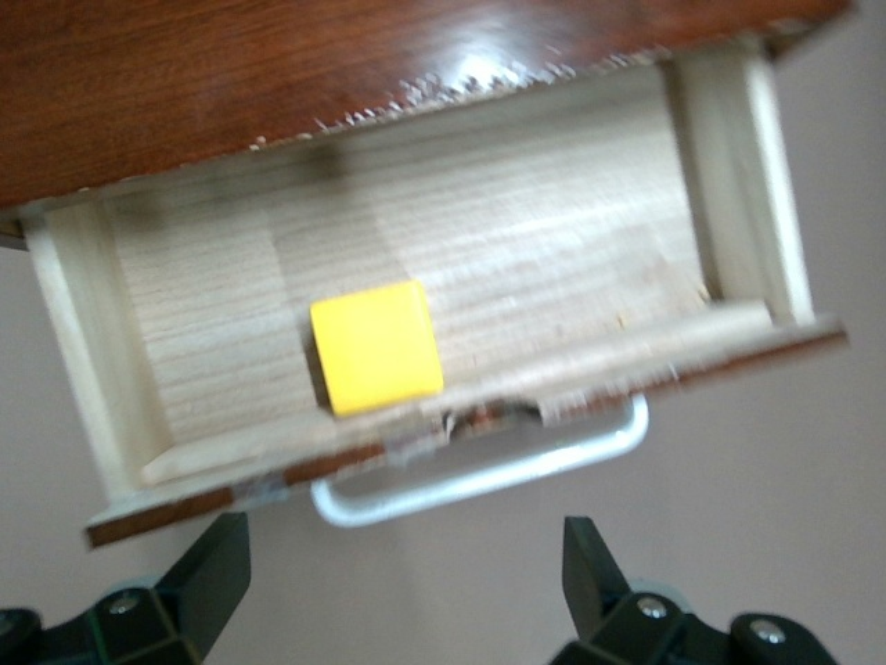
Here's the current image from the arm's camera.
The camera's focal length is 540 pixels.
1. State the lateral offset of the block @ (x=377, y=345) with respect to the gripper tips. Measure in centimeters.
Left: 1.8 cm
2. What's the forward offset of the white handle @ (x=370, y=509) from the fingertips along the tool axis? Measure in centimeters.
Around 12.3 cm
3. Project the fingertip-to-block @ (x=377, y=345) vector onto the approach axis: how long is it? Measure in centimeters.
Around 7.1 cm
4. How far up or down in the gripper frame must the TCP shift to be aligned with the block @ (x=377, y=345)? Measure in centimeters.
Up: 4.7 cm
